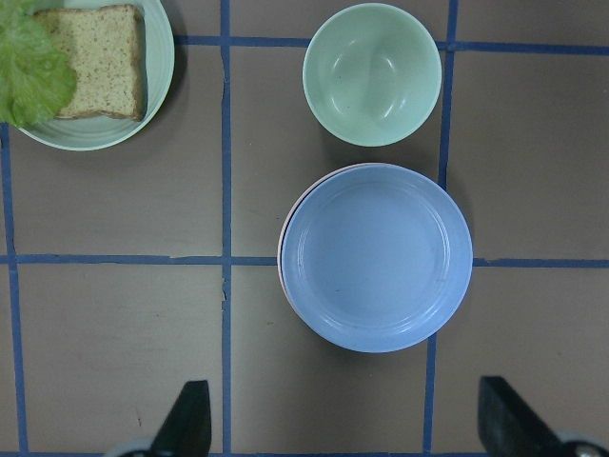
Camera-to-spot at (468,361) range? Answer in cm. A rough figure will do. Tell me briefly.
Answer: It's about 53 cm away.
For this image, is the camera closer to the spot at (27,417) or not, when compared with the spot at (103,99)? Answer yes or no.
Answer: No.
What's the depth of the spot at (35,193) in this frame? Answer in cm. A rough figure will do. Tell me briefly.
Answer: About 48 cm.
